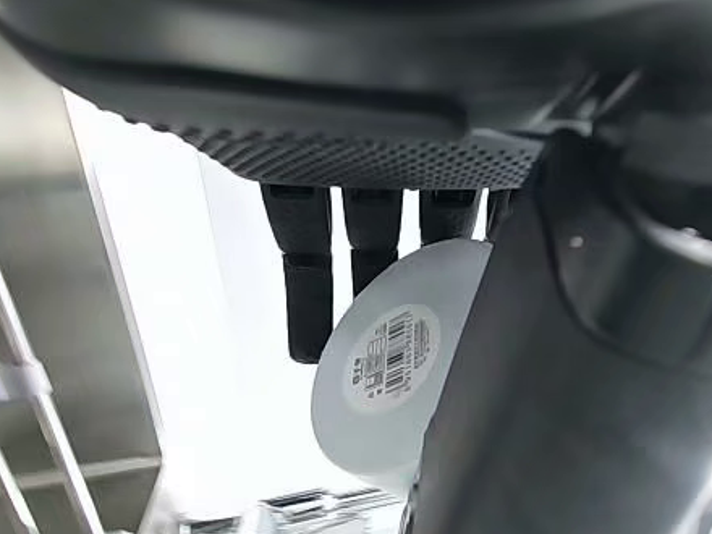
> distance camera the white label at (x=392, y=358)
Its depth is about 4.5 in.
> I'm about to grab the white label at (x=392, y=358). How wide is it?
Looks like 1.2 in.
